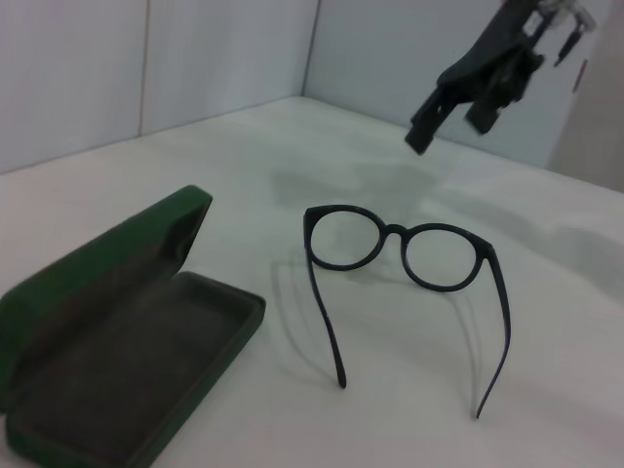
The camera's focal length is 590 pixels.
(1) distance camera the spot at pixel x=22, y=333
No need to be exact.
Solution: roughly 9in
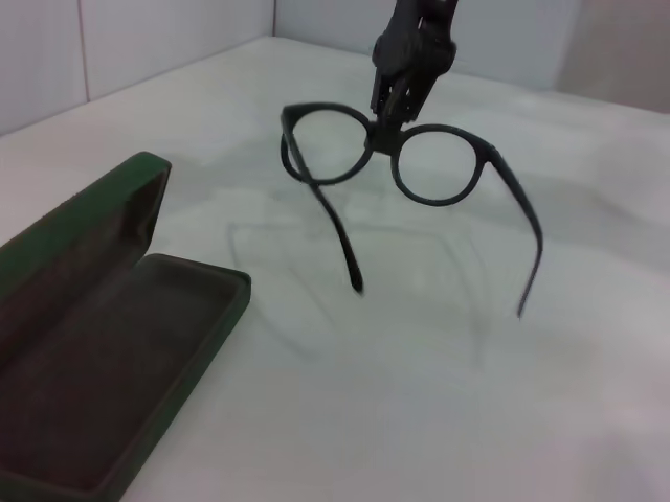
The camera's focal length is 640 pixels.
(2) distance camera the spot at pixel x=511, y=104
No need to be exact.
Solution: roughly 29in
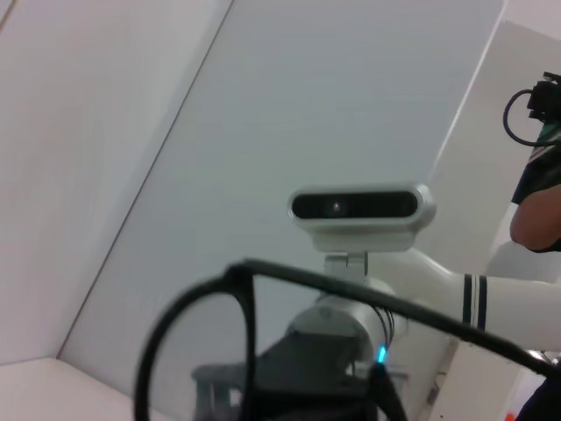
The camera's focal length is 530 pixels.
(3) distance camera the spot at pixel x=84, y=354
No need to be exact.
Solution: roughly 31in
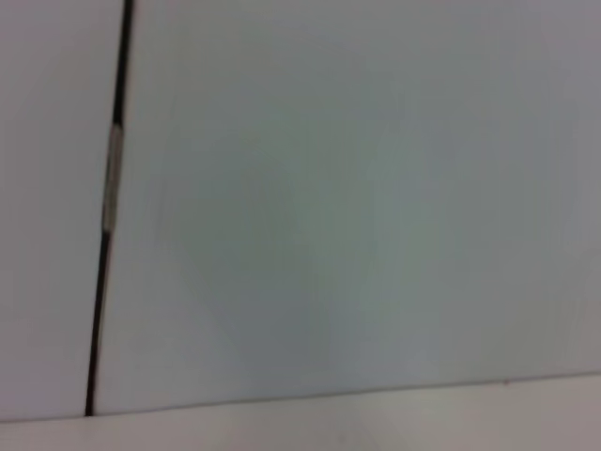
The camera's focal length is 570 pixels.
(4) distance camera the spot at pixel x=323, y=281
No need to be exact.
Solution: roughly 11in
